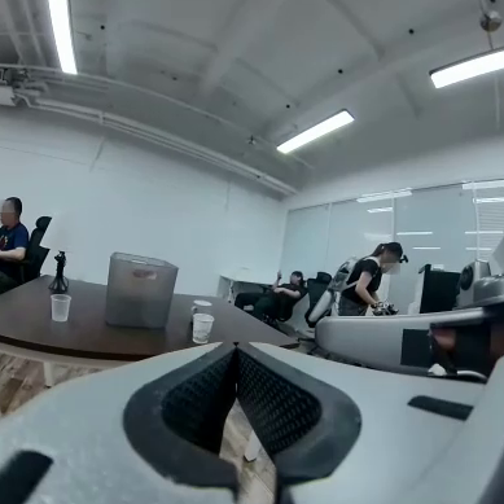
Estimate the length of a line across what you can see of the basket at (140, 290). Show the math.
True span ≈ 22.3 cm
Opposite edges: (106, 288), (171, 295)
Apparent span = √((171 − 106)² + (295 − 288)²) = 65 px
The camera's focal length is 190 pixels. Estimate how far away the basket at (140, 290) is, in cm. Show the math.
Distance = focal length × true span ÷ apparent span = 190 × 22.3 ÷ 65 = 65.2 cm
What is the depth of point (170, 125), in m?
3.027
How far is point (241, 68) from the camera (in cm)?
226.1
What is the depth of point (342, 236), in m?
2.959
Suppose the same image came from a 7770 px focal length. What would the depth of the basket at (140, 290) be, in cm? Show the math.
Distance = focal length × true span ÷ apparent span = 7770 × 22.3 ÷ 65 = 2665.7 cm
